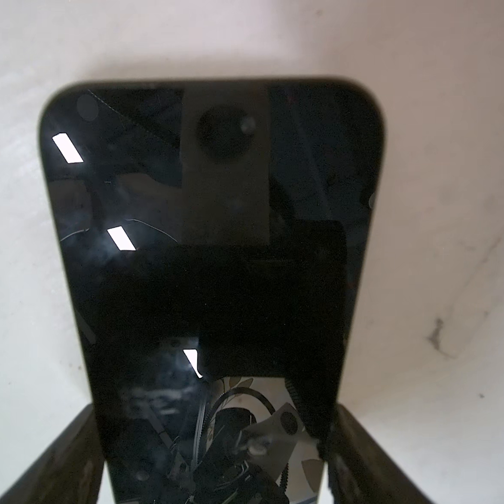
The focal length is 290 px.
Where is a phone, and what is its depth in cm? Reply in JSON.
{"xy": [197, 416], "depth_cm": 8.9}
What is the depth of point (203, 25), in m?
0.058
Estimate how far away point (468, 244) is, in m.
0.075
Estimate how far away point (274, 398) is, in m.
0.087
